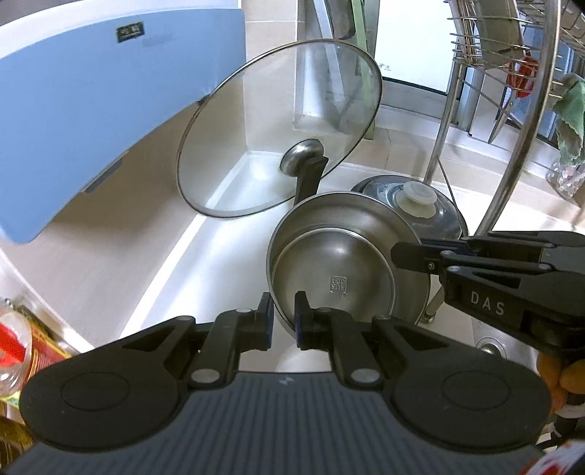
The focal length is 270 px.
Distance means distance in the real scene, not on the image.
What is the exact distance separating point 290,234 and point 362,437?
0.158 meters

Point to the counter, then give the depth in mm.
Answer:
(204, 270), 406 mm

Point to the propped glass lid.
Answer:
(282, 135)

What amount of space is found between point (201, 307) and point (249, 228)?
0.171 meters

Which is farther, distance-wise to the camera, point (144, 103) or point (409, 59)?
point (409, 59)

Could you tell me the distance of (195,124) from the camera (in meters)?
0.251

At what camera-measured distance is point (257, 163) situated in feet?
1.856

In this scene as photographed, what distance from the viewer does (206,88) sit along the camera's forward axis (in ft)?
0.712

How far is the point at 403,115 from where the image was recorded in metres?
0.524

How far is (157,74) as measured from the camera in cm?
14.8

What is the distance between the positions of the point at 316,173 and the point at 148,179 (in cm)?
21.5

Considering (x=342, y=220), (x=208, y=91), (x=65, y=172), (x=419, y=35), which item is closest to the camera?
(x=65, y=172)

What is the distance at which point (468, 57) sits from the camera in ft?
0.806

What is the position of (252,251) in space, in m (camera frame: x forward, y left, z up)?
(0.438, 0.057, -0.031)

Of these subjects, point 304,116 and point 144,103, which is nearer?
point 144,103

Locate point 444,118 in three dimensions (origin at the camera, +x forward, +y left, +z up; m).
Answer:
(0.377, -0.267, 0.194)

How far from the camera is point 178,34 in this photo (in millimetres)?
152

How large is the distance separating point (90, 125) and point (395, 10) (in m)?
0.666

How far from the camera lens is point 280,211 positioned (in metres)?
0.512
